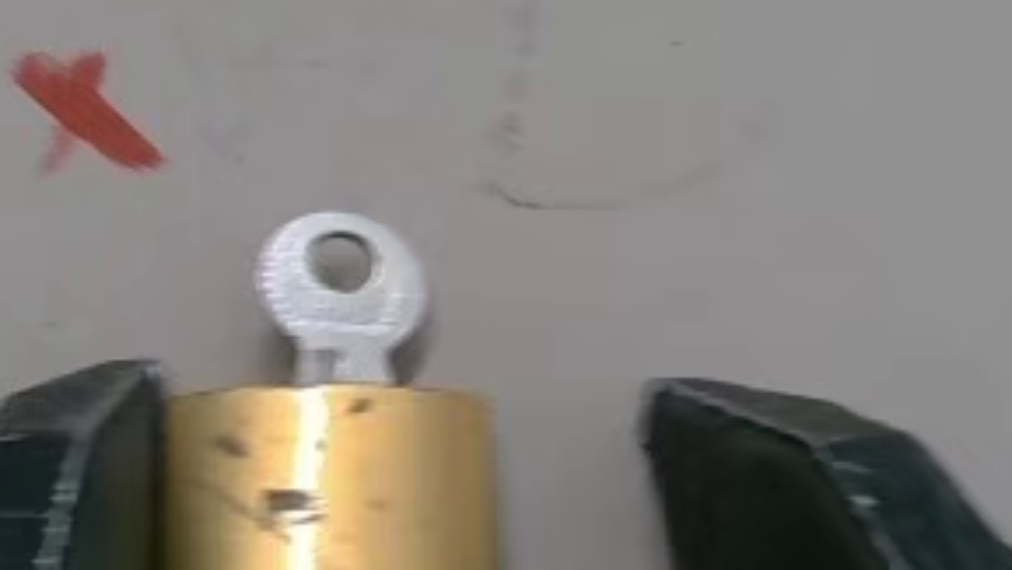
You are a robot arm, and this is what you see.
(1) Suppose you tipped the photo onto its side so its top edge faced right. Which of the small silver key @ (348, 333) or the padlock would sit nearer the right edge?
1) the padlock
2) the small silver key
Solution: 2
(2) In OpenGL-style texture coordinates with v = 0 at the bottom of the image, which has the greater v, the padlock or the small silver key @ (348, 333)?
1) the small silver key
2) the padlock
Solution: 1
